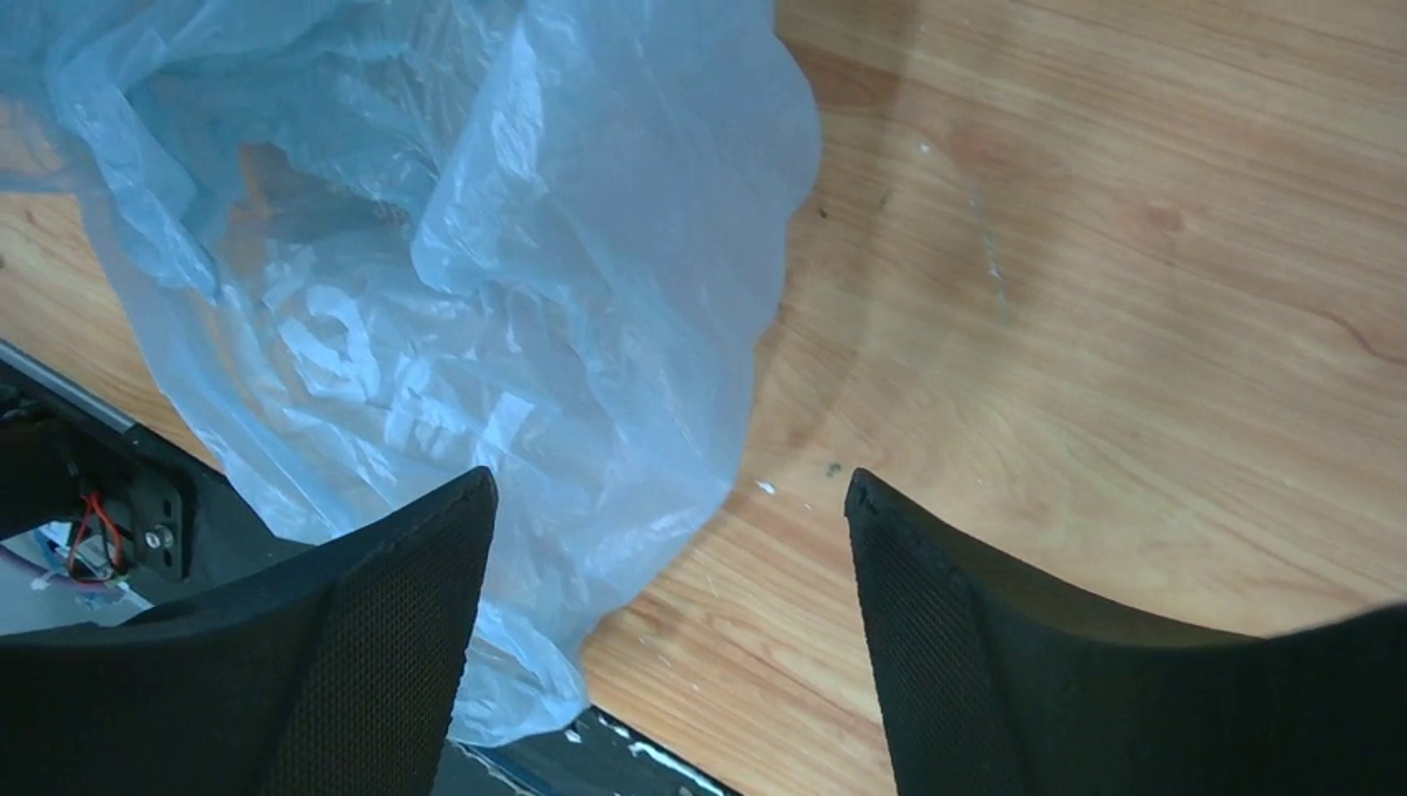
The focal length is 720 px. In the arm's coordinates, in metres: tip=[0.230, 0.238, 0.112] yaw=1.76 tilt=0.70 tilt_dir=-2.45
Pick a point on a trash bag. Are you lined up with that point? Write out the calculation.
Trash bag: pixel (442, 203)
Going straight down, the gripper lands at: (744, 422)
Gap right in the image ≈ -0.050 m
Gap up in the image ≈ 0.058 m
Image right, in the arm's axes = (cos(yaw), sin(yaw)) = (cos(1.76), sin(1.76)) = (-0.188, 0.982)
Image up, in the arm's axes = (-sin(yaw), cos(yaw)) = (-0.982, -0.188)
Move = gap right × image right + gap up × image up = -0.050 × (-0.188, 0.982) + 0.058 × (-0.982, -0.188) = (-0.048, -0.060) m
Target = tip + move = (0.230, 0.238) + (-0.048, -0.060) = (0.182, 0.178) m
Length of the move = √((-0.048)² + (-0.060)²) = 0.077 m
Lined up (within 0.02 m)? 0.077 ≥ 0.02, so no
